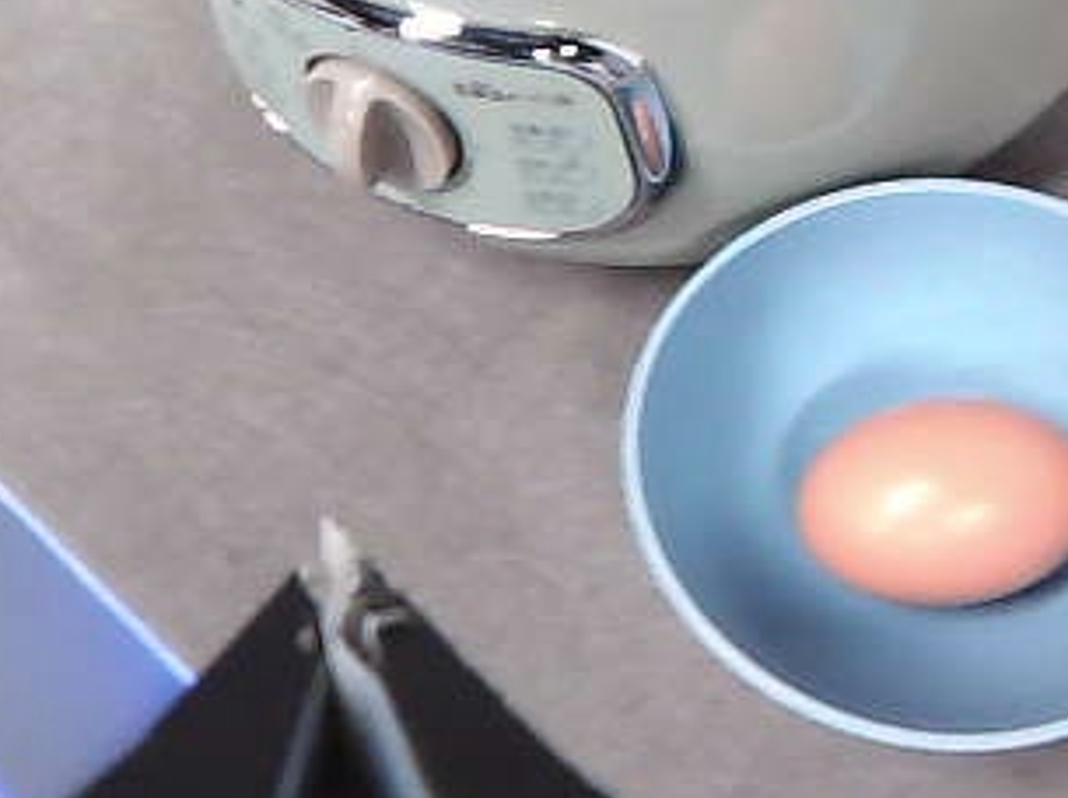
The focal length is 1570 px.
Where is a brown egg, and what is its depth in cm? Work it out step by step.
Position in the image: (936, 502)
Endpoints: (945, 400), (945, 603)
Apparent size = 603 - 400 = 203 px
Real size ~ 4.2 cm
Distance = focal length * real size / apparent size = 1570 * 4.2 / 203 = 32.5 cm
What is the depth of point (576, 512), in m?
0.388
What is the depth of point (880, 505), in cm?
33.0
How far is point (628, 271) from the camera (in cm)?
41.4
